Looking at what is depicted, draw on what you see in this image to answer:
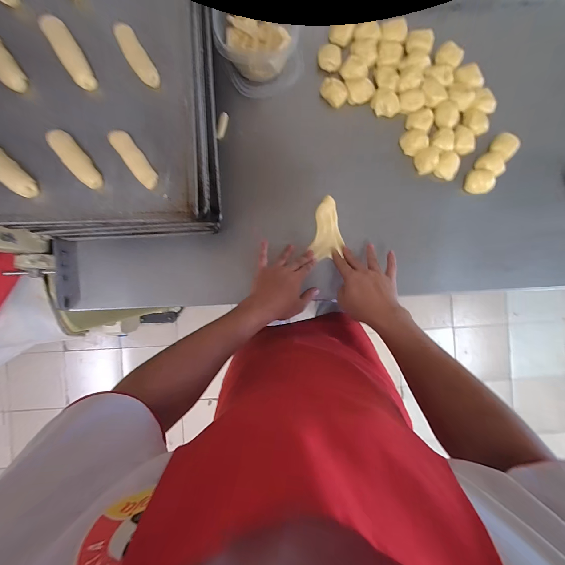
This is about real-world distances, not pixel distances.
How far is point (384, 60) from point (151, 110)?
0.495m

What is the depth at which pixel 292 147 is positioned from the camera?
66.3 centimetres

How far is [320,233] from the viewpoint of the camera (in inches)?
21.65

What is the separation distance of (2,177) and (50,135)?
8.7 cm

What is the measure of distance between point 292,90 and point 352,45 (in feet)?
0.492

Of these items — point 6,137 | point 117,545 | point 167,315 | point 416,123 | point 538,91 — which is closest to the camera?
point 117,545

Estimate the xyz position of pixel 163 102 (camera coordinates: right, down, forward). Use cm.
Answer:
(-18.0, -27.1, 38.8)

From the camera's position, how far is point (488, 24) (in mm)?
595

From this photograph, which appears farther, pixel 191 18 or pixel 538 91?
pixel 538 91

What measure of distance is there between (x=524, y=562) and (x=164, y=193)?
486 millimetres

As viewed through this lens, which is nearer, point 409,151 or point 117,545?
point 117,545

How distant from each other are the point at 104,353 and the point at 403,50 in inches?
68.95

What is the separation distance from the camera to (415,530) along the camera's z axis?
0.140 metres

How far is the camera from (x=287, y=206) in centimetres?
74.5

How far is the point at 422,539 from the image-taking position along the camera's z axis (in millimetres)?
138

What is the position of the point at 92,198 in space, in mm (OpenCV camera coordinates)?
(-276, -122, 375)

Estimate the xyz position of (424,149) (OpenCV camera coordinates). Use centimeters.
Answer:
(29.3, -27.6, 53.3)

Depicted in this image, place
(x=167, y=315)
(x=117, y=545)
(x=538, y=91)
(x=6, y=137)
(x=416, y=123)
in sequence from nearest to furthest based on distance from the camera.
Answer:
(x=117, y=545) < (x=6, y=137) < (x=416, y=123) < (x=538, y=91) < (x=167, y=315)

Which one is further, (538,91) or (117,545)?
(538,91)

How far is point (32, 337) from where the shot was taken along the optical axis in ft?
2.283

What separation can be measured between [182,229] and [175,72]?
0.245 m

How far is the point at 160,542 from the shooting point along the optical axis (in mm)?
143

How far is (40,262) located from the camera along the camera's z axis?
21.02 inches
